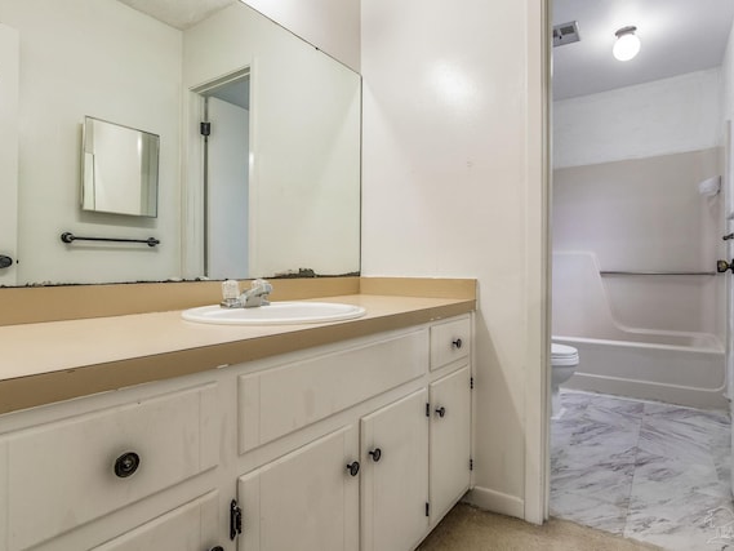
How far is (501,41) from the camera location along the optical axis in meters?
1.57

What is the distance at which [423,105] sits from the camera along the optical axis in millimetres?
1736

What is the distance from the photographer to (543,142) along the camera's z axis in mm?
1488

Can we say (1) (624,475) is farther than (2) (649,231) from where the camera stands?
No

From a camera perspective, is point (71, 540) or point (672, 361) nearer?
point (71, 540)

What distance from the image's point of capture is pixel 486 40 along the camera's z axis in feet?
5.24

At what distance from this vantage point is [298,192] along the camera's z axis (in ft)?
5.66

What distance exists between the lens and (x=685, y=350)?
274 cm

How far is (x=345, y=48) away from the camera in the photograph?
1853 mm

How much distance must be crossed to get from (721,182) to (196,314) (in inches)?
132

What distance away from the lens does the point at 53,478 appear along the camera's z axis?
500mm

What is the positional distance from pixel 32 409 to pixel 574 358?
2425mm

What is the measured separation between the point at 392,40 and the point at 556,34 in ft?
4.14

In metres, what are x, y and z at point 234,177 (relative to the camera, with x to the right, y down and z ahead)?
(-0.45, -0.33, 1.44)

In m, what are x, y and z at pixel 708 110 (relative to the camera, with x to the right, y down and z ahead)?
(2.39, -1.16, 3.04)

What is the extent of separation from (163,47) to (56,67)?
309mm

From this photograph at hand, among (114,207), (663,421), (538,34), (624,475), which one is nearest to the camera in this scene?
(114,207)

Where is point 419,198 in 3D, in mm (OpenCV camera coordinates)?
(212, -312, 1742)

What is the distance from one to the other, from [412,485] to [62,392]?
0.97 meters

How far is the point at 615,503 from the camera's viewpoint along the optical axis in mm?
1606

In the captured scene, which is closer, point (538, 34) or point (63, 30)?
point (63, 30)

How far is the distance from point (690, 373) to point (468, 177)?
220 cm

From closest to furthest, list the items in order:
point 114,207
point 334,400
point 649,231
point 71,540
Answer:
point 71,540 → point 334,400 → point 114,207 → point 649,231
